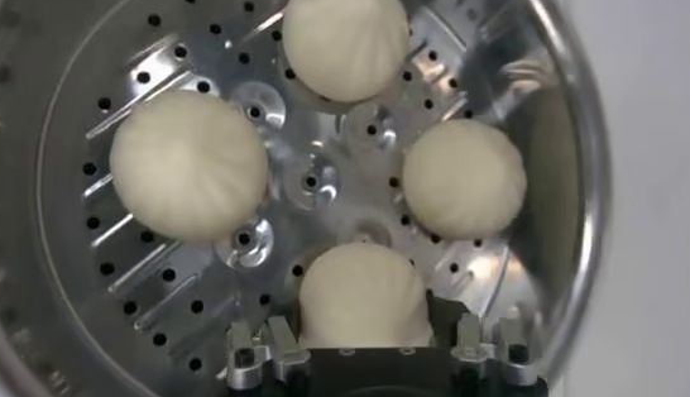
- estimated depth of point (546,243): 9.3 inches
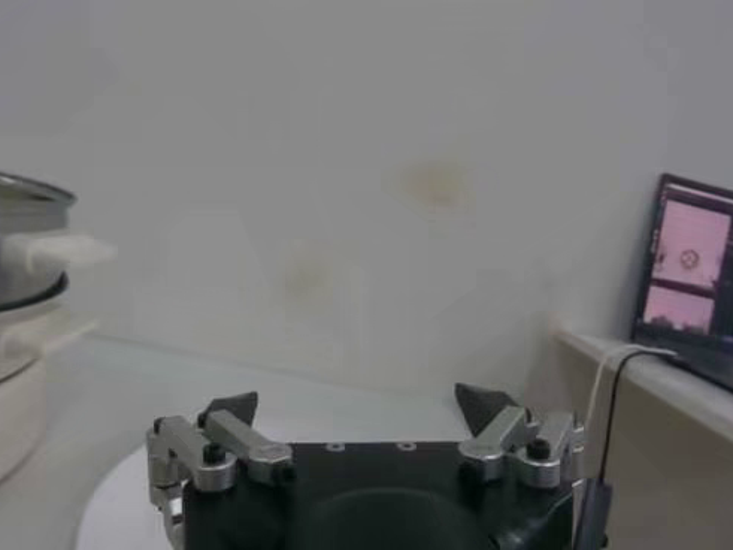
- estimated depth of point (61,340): 12.8 inches
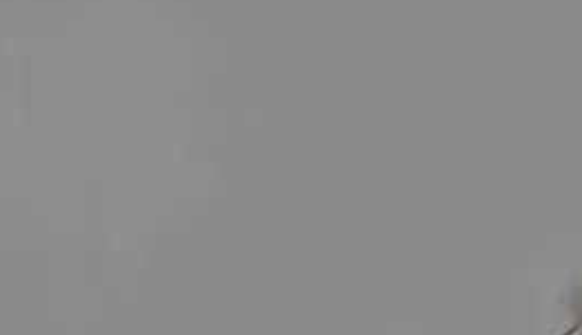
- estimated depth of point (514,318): 24.5 inches
